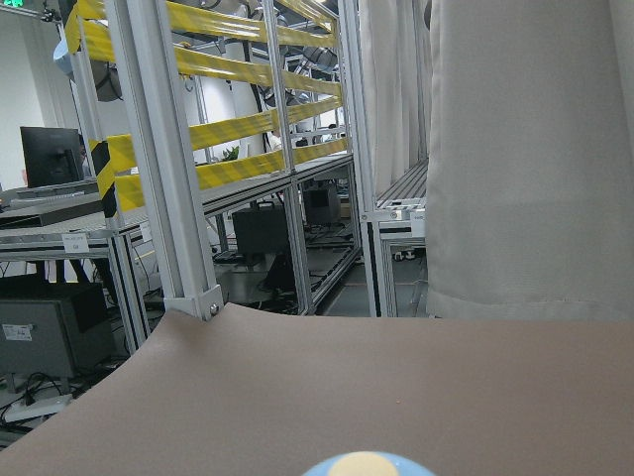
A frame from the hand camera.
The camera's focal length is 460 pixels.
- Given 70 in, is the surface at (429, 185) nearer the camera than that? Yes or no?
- Yes.
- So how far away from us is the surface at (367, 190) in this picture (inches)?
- About 36.2 in.
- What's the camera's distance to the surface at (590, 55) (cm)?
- About 74.7 cm.
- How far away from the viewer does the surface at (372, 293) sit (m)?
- About 0.967 m.
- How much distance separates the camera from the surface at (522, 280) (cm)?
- About 85.5 cm.
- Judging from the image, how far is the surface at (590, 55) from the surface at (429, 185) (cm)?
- About 33.2 cm.
